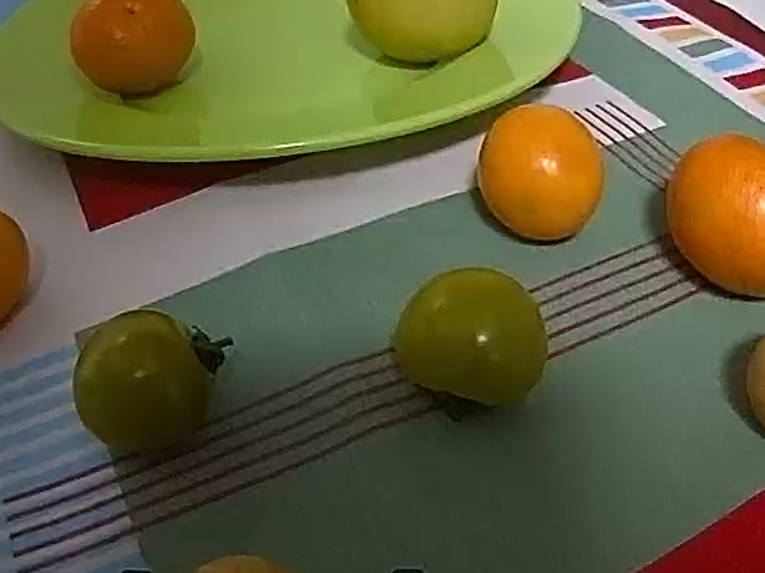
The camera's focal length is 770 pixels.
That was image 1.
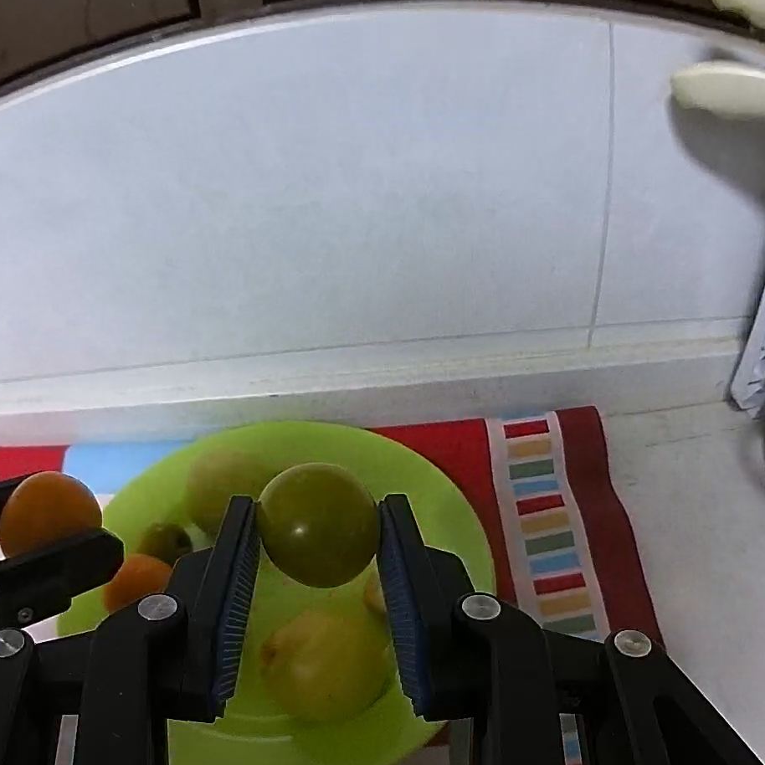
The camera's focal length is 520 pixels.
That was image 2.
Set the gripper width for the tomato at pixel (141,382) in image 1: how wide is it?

3 centimetres

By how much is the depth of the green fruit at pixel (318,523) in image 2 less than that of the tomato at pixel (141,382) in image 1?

4 centimetres

